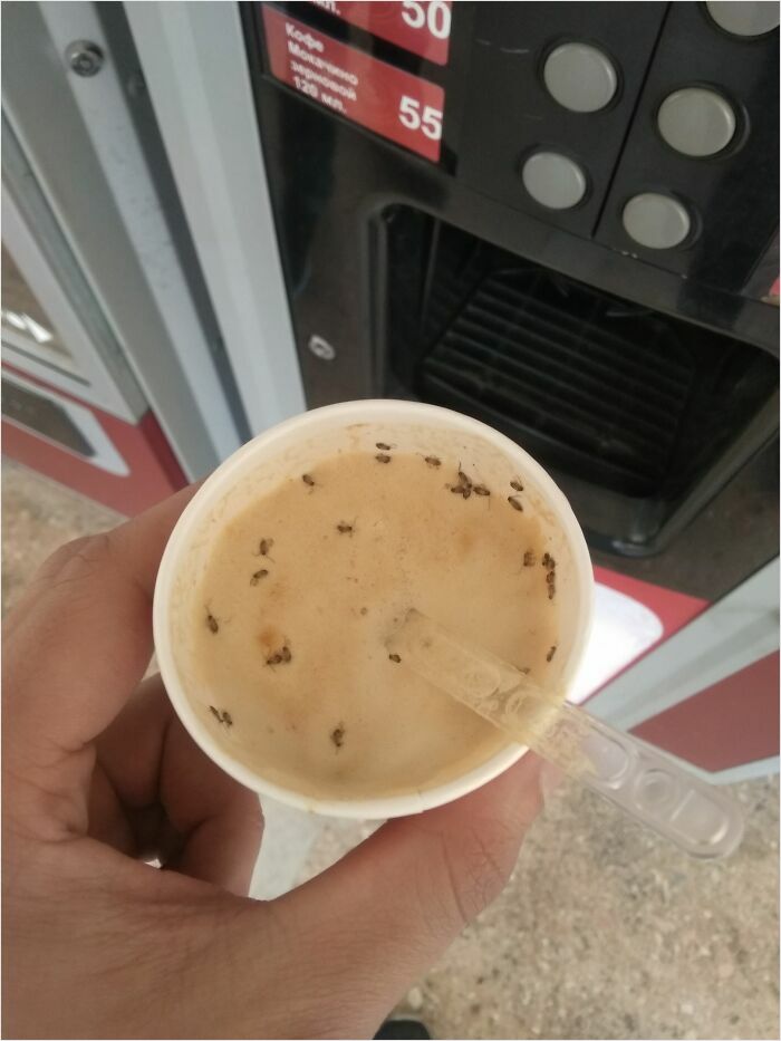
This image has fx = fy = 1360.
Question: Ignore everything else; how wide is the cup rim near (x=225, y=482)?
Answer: Around 69 millimeters.

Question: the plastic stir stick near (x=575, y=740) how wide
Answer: Around 9 millimeters.

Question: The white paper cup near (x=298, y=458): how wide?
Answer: Around 71 millimeters.

